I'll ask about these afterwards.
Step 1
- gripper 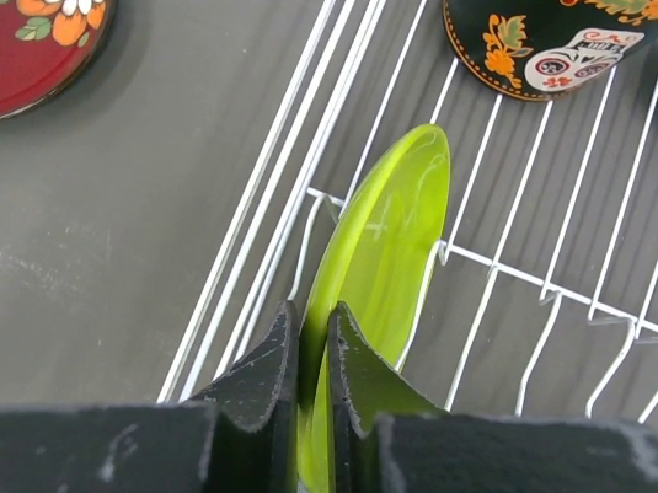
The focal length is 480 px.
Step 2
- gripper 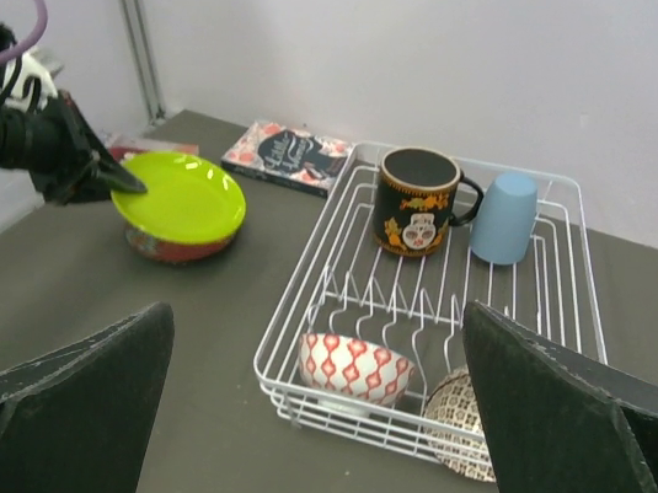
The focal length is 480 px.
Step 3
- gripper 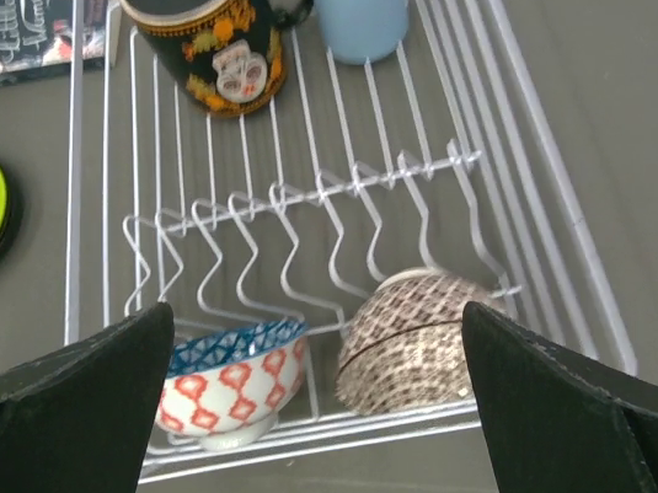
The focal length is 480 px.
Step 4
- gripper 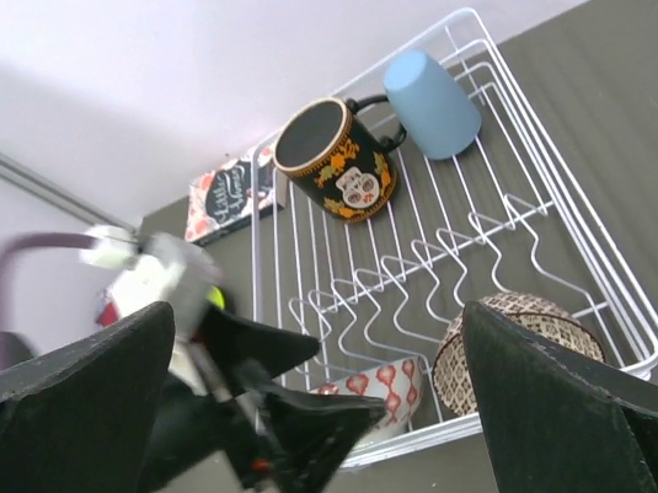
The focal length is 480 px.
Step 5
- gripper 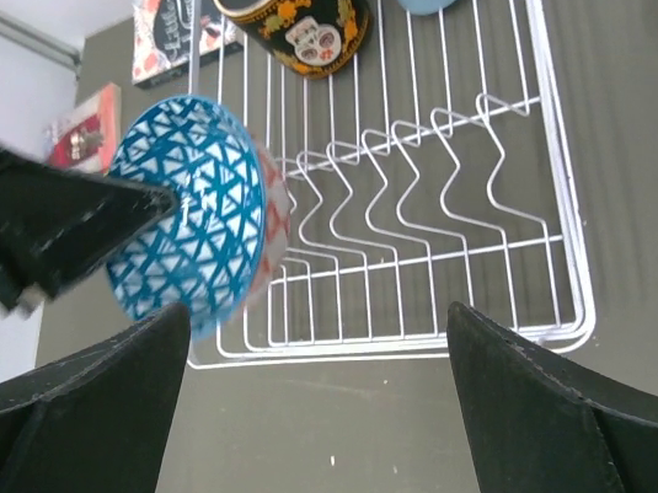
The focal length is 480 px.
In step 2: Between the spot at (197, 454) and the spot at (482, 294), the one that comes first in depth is the spot at (197, 454).
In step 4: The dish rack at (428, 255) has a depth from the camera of 20.1 inches.
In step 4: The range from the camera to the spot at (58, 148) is 32.0 inches.
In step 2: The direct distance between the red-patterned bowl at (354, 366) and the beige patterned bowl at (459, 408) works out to 3.7 inches.
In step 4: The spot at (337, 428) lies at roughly 10.8 inches from the camera.
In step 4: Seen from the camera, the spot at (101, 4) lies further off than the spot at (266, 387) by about 13.9 inches.
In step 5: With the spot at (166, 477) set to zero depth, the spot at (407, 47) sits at -3.5 inches.
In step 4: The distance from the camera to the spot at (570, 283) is 16.4 inches.
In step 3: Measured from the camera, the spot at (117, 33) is 20.0 inches away.
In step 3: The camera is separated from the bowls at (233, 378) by 10.0 inches.
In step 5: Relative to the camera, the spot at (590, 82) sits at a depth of 14.4 inches.
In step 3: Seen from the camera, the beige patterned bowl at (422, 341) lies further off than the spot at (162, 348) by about 4.2 inches.
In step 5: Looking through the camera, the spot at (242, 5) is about 15.9 inches away.
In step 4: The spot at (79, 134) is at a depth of 30.8 inches.
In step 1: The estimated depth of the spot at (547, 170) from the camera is 11.4 inches.
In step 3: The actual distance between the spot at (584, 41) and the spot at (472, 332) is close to 15.3 inches.
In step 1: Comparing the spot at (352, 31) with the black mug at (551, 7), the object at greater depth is the spot at (352, 31).
